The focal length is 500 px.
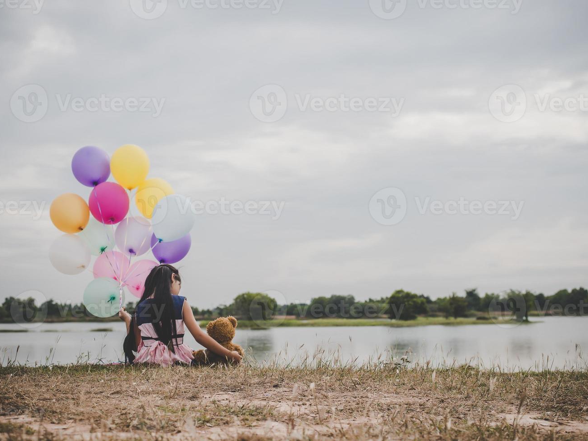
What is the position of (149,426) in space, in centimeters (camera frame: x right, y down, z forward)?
(-98, 140, 338)

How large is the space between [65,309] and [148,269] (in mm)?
3979

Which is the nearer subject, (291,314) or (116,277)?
(116,277)

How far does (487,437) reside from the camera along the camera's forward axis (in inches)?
131

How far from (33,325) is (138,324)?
3.52 m

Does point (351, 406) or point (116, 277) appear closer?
point (351, 406)

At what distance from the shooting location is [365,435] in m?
3.24

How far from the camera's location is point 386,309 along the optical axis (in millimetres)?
72179

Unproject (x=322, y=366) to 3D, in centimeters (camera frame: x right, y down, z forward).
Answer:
(36, 183, 623)

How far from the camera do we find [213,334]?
6804 millimetres

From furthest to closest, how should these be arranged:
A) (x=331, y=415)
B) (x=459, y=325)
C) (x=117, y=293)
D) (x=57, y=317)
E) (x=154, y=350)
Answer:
(x=459, y=325)
(x=57, y=317)
(x=117, y=293)
(x=154, y=350)
(x=331, y=415)

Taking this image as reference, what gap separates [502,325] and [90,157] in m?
59.6

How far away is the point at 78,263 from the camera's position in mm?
7992

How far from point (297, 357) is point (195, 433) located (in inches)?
141

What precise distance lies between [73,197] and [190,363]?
342 cm

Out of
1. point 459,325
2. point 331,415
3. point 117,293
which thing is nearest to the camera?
point 331,415

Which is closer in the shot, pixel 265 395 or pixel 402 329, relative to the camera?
pixel 265 395

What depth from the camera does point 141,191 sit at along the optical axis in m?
8.39

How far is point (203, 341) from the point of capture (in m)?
6.45

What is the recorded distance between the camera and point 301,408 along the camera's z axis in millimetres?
4046

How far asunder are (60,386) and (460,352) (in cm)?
1558

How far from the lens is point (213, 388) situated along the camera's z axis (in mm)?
4781

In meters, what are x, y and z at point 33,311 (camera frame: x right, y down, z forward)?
(-5.28, 1.85, 10.10)
